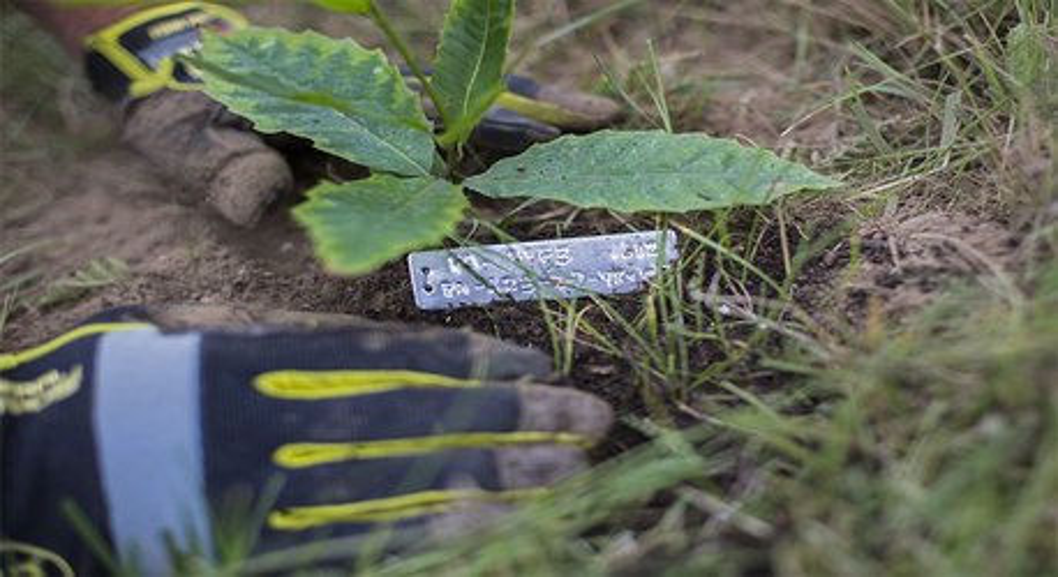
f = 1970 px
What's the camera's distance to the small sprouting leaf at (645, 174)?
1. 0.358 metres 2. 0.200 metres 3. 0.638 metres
3.

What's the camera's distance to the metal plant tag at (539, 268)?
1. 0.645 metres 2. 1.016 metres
1.

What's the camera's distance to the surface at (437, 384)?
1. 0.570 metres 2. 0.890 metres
1.

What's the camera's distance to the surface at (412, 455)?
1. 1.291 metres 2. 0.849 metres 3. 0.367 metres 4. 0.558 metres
4.

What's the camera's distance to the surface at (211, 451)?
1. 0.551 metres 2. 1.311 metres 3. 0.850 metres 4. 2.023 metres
1.

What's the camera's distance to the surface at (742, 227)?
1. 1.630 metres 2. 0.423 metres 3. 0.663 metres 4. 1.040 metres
3.

